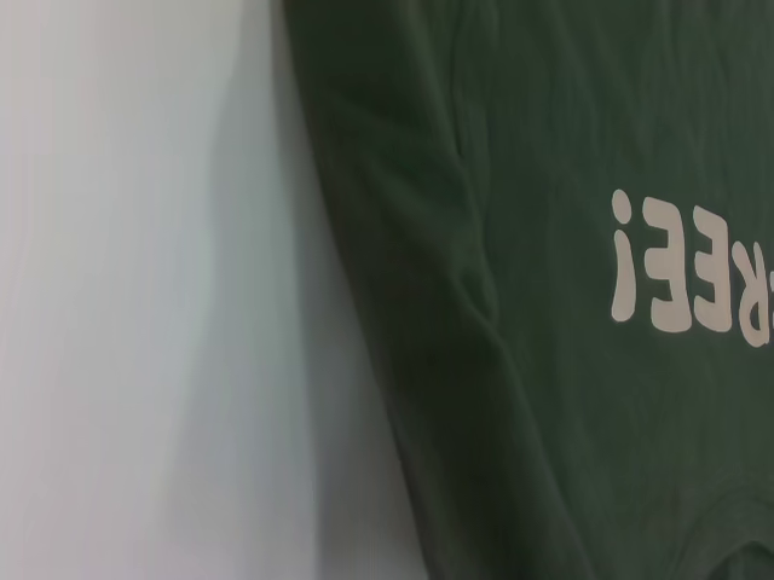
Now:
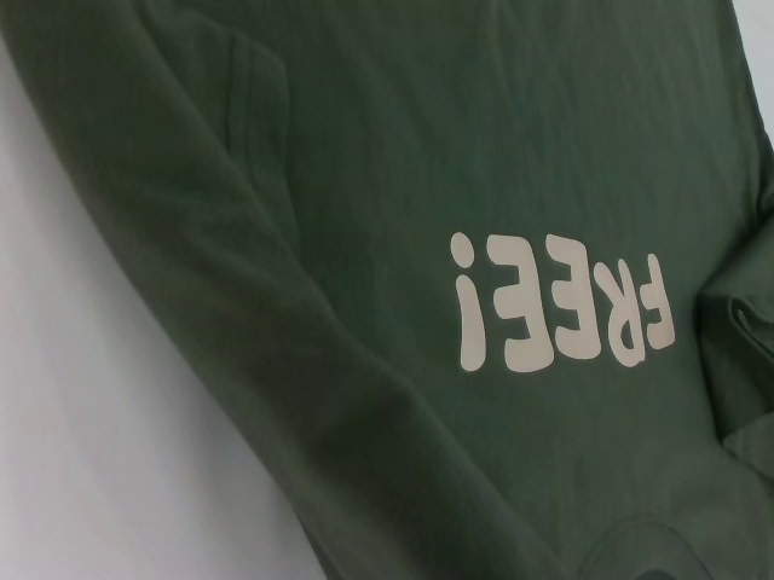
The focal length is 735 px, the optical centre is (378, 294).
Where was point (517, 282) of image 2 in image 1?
[665, 246]
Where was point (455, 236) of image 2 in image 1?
[616, 192]
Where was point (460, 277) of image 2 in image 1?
[617, 231]
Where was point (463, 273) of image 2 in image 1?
[621, 228]
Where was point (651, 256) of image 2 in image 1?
out of view
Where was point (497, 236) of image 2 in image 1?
[652, 199]
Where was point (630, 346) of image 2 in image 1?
[757, 327]
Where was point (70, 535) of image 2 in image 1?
[304, 390]
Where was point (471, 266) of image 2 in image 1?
[627, 223]
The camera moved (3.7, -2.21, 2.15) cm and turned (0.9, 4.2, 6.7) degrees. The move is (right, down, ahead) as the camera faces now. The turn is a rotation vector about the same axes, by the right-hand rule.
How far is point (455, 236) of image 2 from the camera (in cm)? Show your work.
Match in image 1: (616, 192)
Lens distortion: small
Corrected for the turn = (616, 192) rotated by (-0.9, -4.2, -6.7) degrees = (545, 182)
Disparity in x = 545 - 455 = 90 px
Pixels from centre = 545 - 378 = 167 px
Depth = (focal length * move right - pixels from centre * move ahead) / disparity = (735 * 3.7 - 167 * 2.15) / 90 = (2719.5 - 359.05) / 90 = 2360.45 / 90 = 26.2 cm
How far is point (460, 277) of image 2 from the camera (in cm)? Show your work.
Match in image 1: (617, 231)
Lens distortion: small
Corrected for the turn = (617, 231) rotated by (-0.9, -4.2, -6.7) degrees = (550, 220)
Disparity in x = 550 - 460 = 90 px
Pixels from centre = 550 - 378 = 172 px
Depth = (focal length * move right - pixels from centre * move ahead) / disparity = (735 * 3.7 - 172 * 2.15) / 90 = (2719.5 - 369.8) / 90 = 2349.7 / 90 = 26.1 cm
